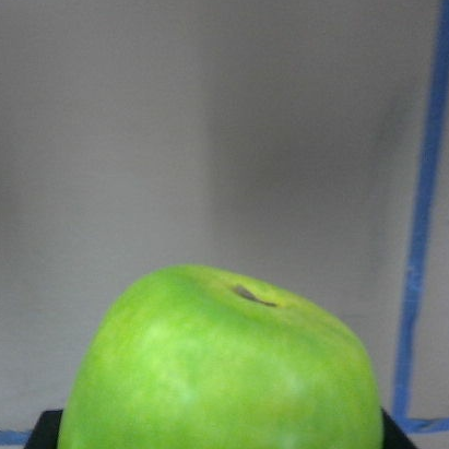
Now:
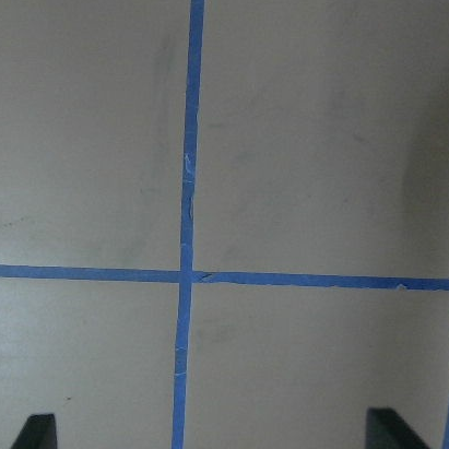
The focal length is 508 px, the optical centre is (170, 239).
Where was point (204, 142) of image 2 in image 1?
[435, 246]
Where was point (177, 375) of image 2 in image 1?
out of view
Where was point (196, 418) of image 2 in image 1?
out of view
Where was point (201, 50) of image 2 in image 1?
[438, 117]
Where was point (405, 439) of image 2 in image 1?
on the gripper
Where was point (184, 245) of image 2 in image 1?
[399, 385]
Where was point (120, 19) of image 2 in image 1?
[320, 77]
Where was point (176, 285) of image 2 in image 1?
hidden
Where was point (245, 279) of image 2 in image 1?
out of view
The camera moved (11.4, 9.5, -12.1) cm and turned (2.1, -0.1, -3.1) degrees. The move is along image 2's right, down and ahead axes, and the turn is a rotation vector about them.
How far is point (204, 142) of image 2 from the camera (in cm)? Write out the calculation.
Match in image 1: (435, 246)
Lens distortion: small
Without the rotation = (435, 246) rotated by (-2.1, 0.1, 3.1) degrees = (435, 279)
Shift in x = 435 − 204 = 231 px
Pixels from centre = 435 − 170 = 265 px
Depth = (focal length × move right − pixels from centre × move ahead) ÷ shift = (508 × 11.4 − 265 × (-12.1)) ÷ 231 = (5791.2 − (-3206.5)) ÷ 231 = 8997.7 ÷ 231 = 39.0 cm
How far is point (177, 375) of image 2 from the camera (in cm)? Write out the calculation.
Match in image 1: out of view, so can't triangulate
Depth by eye ≈ 42.5 cm
